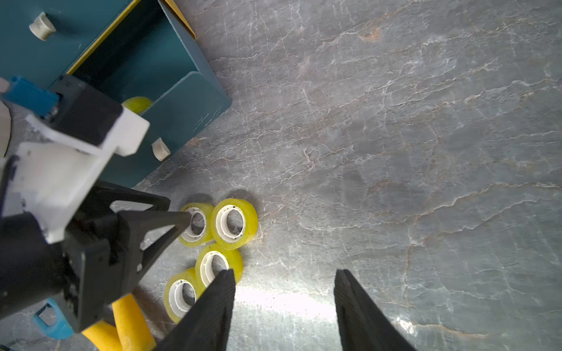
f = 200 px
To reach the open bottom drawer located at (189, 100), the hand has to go left.
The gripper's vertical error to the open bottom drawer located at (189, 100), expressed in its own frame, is 5.8 centimetres up.
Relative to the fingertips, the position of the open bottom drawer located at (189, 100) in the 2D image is higher.
